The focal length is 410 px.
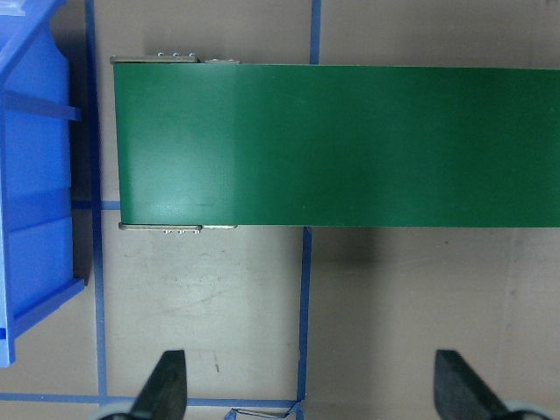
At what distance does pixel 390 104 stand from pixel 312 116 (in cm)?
7.4

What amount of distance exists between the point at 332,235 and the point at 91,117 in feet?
0.969

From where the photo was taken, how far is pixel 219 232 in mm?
464

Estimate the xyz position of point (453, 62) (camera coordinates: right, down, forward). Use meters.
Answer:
(0.188, -0.159, 0.440)

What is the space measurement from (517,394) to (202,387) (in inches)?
15.17

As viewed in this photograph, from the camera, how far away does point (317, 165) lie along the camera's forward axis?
38.6cm

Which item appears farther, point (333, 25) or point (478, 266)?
point (478, 266)

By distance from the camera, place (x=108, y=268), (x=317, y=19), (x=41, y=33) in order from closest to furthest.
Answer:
1. (x=41, y=33)
2. (x=317, y=19)
3. (x=108, y=268)

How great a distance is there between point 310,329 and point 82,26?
41.7 centimetres

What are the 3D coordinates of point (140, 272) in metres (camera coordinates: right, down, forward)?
(-0.161, 0.072, 0.469)

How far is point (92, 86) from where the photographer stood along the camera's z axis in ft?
1.445

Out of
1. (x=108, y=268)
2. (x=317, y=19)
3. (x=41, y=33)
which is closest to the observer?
(x=41, y=33)

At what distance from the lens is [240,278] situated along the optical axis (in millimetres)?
471

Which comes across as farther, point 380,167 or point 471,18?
point 471,18

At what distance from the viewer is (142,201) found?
1.276 feet

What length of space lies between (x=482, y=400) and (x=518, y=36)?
0.453m

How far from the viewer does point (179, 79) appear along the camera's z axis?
374 millimetres

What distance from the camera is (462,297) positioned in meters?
0.477

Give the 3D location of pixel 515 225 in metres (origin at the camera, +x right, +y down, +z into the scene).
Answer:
(0.229, 0.015, 0.393)

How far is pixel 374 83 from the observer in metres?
0.376

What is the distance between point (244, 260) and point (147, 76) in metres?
0.219

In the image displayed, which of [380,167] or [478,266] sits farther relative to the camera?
[478,266]

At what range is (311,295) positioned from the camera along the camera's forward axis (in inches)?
18.69
